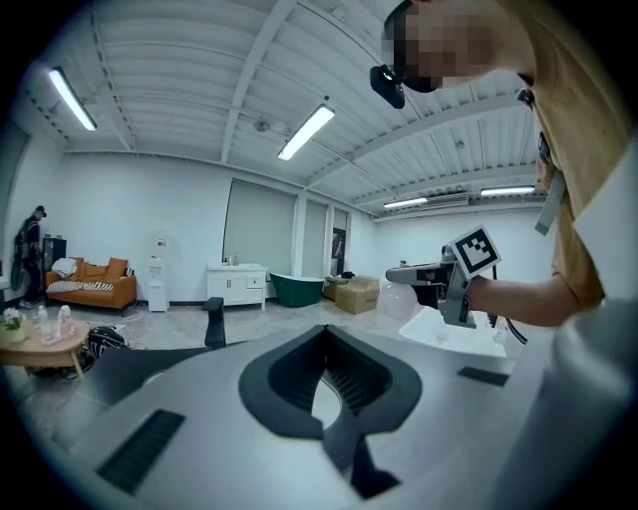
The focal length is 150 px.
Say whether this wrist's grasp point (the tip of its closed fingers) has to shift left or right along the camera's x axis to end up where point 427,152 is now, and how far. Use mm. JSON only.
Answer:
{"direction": "right", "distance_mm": 1752}

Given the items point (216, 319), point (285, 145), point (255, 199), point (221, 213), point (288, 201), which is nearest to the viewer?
point (216, 319)

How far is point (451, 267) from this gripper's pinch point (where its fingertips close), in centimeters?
21.1

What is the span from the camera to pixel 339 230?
4668mm

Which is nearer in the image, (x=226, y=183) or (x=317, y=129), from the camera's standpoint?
(x=317, y=129)

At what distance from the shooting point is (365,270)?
5139 mm

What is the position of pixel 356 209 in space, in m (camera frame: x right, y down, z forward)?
(1.125, -1.442, 4.842)

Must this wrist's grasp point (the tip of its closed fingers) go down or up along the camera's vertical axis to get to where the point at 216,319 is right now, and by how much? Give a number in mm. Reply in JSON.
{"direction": "down", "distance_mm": 133}

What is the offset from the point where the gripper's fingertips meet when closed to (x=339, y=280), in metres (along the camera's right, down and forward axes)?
(0.387, 0.594, 3.364)

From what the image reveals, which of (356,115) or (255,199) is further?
(255,199)

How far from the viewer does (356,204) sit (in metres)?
4.324

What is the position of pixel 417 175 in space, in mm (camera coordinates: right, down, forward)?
(2009, -1642, 2689)

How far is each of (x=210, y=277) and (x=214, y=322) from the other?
88.38 inches

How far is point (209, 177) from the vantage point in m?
2.345

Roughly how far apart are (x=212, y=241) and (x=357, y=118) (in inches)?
121.96

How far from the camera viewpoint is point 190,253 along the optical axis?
220.6cm

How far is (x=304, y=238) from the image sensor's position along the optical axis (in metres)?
3.798

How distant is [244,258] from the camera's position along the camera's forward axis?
2.923 metres

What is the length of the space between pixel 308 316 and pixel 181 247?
2597mm

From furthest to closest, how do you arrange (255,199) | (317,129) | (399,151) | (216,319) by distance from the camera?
(255,199) → (399,151) → (317,129) → (216,319)

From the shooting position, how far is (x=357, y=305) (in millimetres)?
2745

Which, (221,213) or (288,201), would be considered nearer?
(221,213)

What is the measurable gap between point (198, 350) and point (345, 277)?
362.8 cm

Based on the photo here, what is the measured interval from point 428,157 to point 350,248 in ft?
10.453

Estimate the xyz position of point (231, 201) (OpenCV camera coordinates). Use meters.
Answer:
(-1.845, -1.044, 2.709)

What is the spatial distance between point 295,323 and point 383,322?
4.933 ft

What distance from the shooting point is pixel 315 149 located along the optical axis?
7.612 ft
